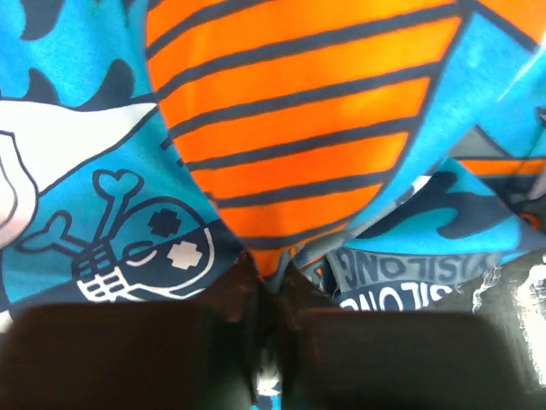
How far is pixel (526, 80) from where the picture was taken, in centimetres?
14.5 centimeters
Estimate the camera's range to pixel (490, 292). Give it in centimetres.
18.8 centimeters
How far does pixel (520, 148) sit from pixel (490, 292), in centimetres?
8.4 centimeters
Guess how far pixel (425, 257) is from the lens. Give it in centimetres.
14.7 centimeters
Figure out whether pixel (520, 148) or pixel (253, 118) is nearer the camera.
Pixel (253, 118)
